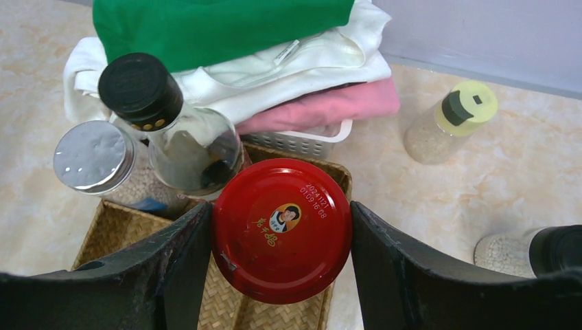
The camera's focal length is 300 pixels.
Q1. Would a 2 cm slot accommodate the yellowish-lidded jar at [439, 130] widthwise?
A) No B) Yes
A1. A) No

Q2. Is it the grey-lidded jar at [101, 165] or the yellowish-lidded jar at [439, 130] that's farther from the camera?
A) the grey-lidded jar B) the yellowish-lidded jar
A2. B) the yellowish-lidded jar

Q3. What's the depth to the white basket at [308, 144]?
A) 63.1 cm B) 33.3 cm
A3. B) 33.3 cm

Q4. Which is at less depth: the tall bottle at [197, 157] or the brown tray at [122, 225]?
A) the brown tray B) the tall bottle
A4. B) the tall bottle

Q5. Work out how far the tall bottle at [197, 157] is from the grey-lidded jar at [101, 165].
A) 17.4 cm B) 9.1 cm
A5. B) 9.1 cm

